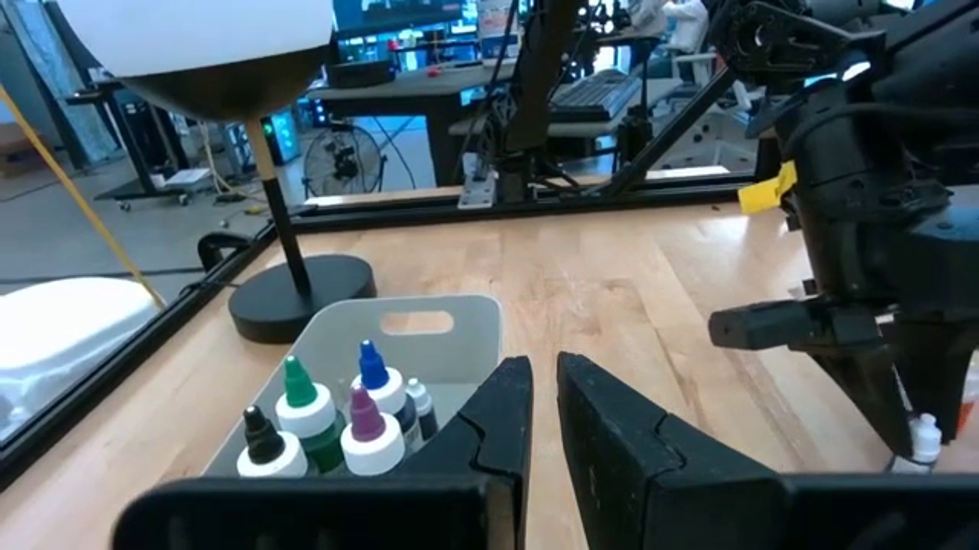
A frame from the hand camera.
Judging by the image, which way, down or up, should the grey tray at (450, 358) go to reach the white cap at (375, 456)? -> Down
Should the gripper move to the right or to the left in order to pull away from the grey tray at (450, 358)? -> Right
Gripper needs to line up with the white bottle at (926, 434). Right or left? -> Right
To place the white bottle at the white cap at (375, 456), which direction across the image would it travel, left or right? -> Left
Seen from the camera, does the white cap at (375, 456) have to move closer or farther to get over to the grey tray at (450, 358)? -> Farther
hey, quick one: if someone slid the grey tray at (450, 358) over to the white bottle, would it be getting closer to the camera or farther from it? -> Closer
